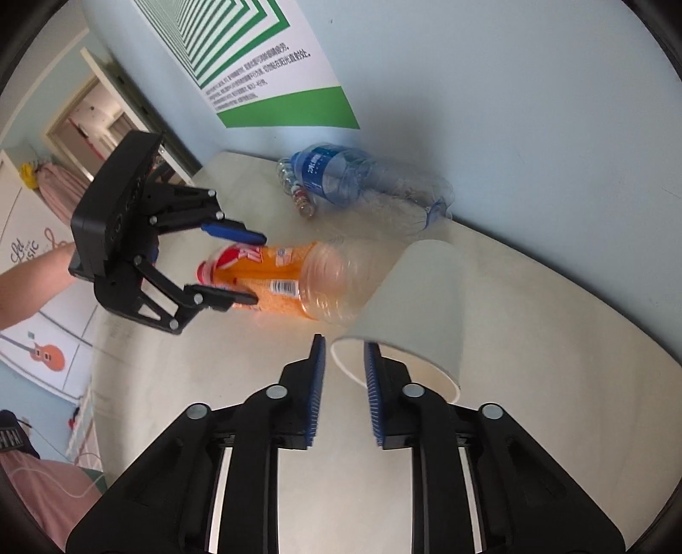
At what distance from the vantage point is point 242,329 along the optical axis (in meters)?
0.24

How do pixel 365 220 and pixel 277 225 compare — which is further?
pixel 277 225

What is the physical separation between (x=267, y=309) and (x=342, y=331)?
62mm

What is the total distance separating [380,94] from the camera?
0.18m

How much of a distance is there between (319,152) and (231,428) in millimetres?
260

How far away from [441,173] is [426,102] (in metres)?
0.07

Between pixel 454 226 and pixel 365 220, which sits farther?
pixel 365 220

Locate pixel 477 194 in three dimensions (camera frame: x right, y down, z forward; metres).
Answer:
(0.112, -0.071, 0.192)

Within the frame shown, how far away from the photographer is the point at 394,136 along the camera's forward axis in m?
0.21

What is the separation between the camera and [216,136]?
2.203 ft

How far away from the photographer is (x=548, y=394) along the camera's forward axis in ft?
0.37

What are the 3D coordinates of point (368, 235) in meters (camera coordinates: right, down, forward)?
(0.022, -0.040, 0.241)

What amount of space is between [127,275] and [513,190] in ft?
0.95

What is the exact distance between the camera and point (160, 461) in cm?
4.4

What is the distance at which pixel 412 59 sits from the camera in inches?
5.11

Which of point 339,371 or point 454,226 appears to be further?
point 454,226

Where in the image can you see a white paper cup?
(422, 307)

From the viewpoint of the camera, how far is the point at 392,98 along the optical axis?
17.7 cm
